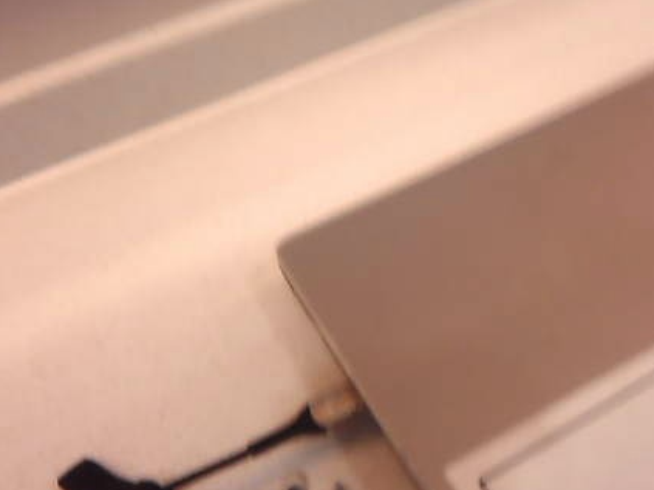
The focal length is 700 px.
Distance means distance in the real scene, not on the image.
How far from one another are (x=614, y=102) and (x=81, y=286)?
0.883 feet

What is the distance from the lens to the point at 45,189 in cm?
41.3

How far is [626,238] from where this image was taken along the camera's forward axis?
0.263 metres

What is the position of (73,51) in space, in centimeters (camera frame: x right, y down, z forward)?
(-14.2, -10.9, 40.6)

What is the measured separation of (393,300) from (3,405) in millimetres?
167

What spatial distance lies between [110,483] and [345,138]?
213 mm

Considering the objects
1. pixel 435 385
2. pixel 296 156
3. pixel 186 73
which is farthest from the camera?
pixel 186 73

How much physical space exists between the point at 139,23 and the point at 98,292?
0.166 meters

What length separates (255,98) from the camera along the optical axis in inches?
17.36

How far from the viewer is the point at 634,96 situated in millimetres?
327

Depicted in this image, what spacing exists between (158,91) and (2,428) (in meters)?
0.212

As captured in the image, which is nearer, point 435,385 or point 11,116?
point 435,385

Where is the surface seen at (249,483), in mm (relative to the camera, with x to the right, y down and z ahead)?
(-27, 83, 249)

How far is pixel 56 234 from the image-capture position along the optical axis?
14.98 inches

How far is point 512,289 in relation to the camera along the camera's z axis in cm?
25.7

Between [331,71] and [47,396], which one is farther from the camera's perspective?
[331,71]

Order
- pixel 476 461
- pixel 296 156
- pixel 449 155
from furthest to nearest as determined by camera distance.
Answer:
1. pixel 296 156
2. pixel 449 155
3. pixel 476 461

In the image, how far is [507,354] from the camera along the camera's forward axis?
0.779 ft

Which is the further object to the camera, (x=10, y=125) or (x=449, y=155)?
(x=10, y=125)

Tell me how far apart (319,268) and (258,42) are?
0.198 metres

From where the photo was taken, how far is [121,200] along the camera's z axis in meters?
0.390

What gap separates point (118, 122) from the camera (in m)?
0.425

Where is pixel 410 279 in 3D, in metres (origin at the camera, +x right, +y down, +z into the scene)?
(0.033, 0.013, 0.273)
